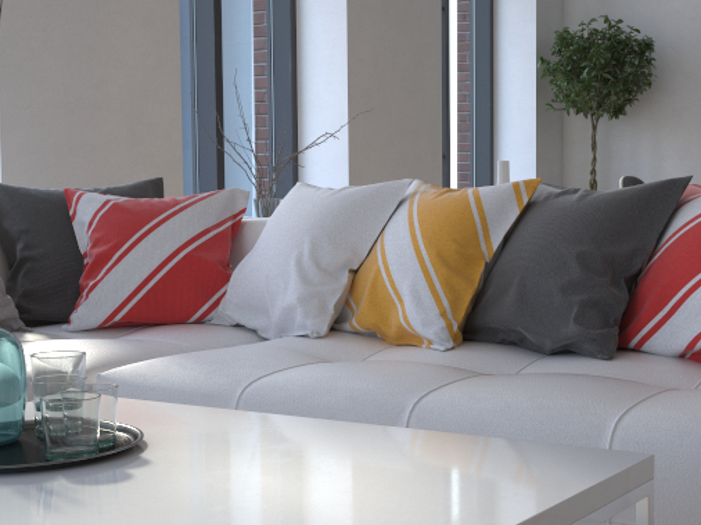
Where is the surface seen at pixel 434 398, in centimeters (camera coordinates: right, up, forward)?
(16, -26, 232)

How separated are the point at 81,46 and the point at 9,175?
65 centimetres

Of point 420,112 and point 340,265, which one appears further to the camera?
point 420,112

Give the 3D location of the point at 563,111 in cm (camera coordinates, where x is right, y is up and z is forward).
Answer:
(157, 111, 898)

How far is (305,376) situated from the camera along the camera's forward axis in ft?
8.37

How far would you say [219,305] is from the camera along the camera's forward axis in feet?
11.3

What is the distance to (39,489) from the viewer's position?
59.4 inches

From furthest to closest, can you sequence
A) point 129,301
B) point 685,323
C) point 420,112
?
point 420,112, point 129,301, point 685,323

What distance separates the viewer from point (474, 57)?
28.9 feet

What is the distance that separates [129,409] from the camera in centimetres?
206

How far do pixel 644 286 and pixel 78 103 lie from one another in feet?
10.2

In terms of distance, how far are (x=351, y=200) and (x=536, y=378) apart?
1.01 metres

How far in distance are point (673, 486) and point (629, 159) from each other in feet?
22.8

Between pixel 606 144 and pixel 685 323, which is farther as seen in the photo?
pixel 606 144

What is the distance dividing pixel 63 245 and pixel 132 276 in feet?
0.98

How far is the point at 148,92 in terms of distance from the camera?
5511mm

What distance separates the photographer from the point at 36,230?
144 inches

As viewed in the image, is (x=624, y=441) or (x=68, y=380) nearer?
(x=68, y=380)

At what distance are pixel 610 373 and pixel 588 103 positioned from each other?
5.94 metres

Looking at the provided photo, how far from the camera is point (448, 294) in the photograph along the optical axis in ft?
9.56

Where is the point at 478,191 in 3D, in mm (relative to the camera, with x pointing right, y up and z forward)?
(318, 175, 3039)

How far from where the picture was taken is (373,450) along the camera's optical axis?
1686mm

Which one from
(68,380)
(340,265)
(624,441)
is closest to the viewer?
(68,380)
